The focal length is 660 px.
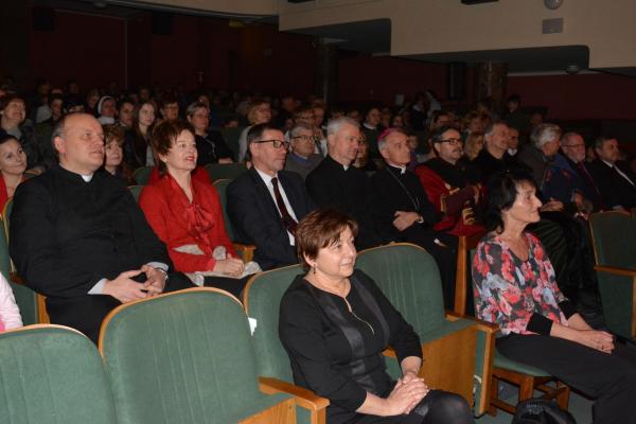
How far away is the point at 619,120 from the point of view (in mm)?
11219

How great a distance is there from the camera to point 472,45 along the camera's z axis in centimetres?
804

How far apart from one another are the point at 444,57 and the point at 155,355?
27.3ft

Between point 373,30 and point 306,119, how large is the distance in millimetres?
5034

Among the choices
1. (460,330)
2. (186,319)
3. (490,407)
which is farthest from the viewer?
(490,407)

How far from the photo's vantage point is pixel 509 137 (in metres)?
4.89

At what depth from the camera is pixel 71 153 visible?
8.23ft

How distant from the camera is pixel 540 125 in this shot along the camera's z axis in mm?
4973

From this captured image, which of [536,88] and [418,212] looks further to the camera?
[536,88]

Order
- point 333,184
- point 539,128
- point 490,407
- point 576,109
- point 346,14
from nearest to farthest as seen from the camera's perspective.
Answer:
point 490,407
point 333,184
point 539,128
point 346,14
point 576,109

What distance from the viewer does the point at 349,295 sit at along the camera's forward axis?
2.14 metres

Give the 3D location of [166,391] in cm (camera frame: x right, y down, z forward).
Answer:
(-40, 48, 174)

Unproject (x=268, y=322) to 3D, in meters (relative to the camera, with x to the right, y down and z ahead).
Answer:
(-0.15, 0.35, 2.06)

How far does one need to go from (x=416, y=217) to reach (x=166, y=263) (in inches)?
62.6

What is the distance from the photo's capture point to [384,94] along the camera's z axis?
16016 millimetres

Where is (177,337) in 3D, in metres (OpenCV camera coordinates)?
(-0.38, 0.34, 1.79)

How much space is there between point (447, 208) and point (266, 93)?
10517 millimetres

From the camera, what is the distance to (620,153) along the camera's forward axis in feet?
23.6

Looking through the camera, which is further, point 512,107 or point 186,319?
point 512,107

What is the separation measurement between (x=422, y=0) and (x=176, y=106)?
4509mm

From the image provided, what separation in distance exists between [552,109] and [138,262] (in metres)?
12.7

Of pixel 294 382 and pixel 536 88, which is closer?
pixel 294 382

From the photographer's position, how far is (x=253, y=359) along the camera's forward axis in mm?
1950
